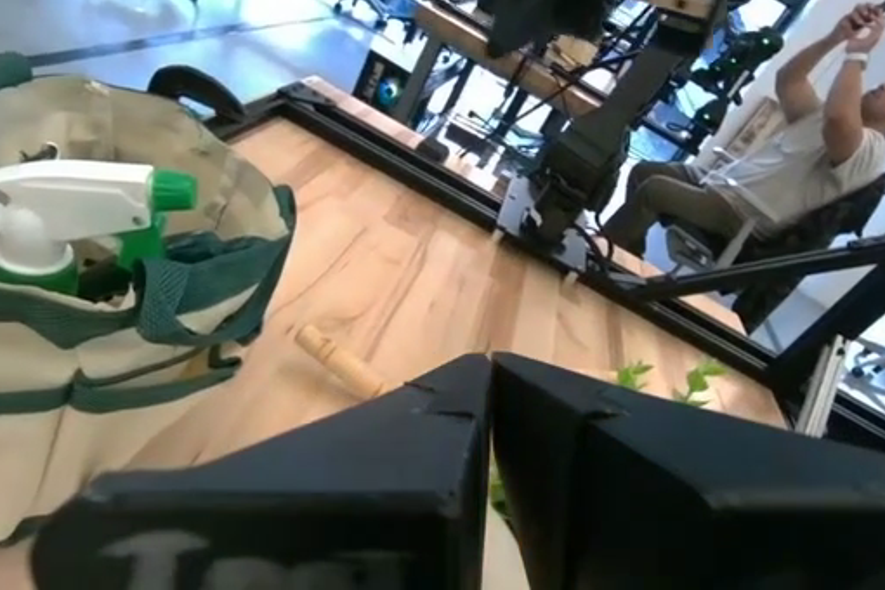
how far ahead along the gripper direction is the spray bottle located at (45, 209)
Measure in mm.
108
Find the gripper displacement, left-right and up-down in the camera view, that aligns it with the spray bottle located at (45, 209). Measure in mm.
158 to the left; 10 up
